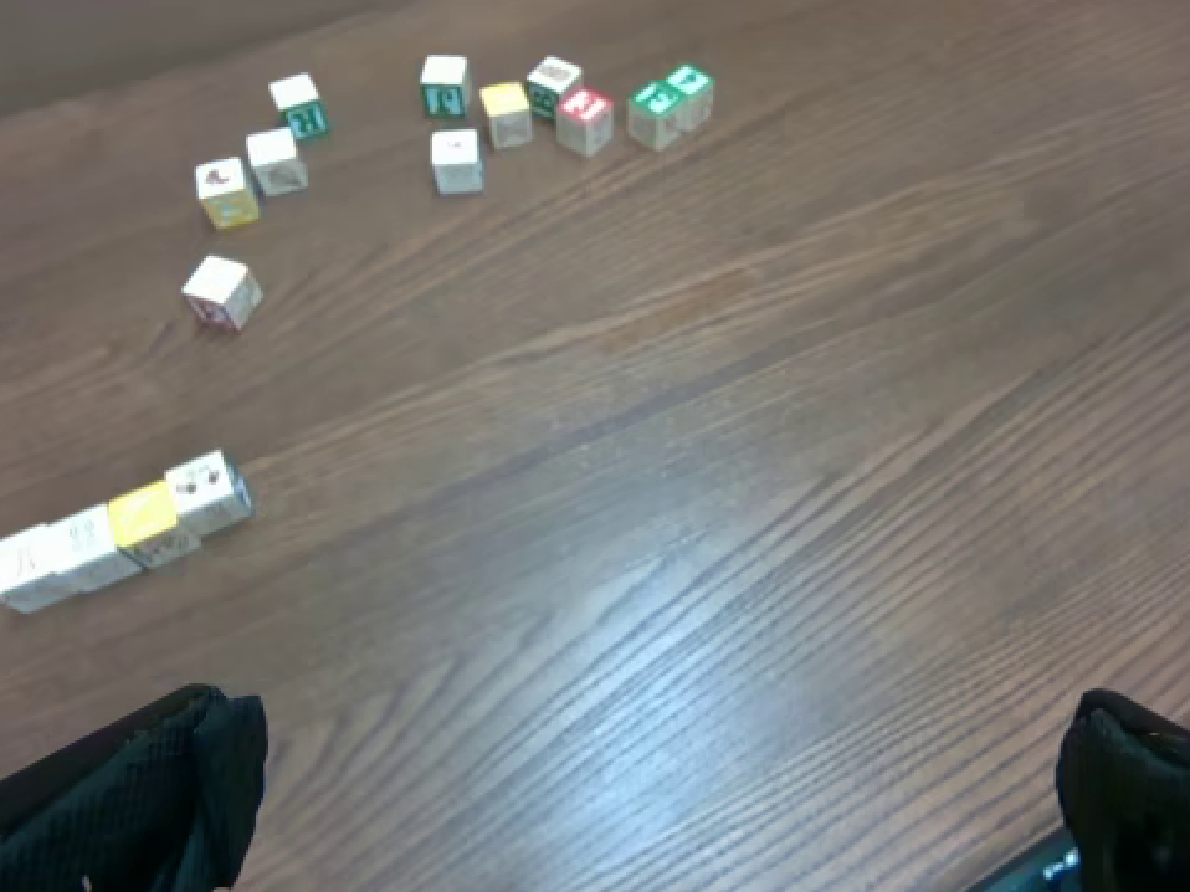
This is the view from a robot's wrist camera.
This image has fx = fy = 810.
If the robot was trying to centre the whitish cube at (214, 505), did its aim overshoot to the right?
yes
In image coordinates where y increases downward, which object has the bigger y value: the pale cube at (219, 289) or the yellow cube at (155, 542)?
the yellow cube
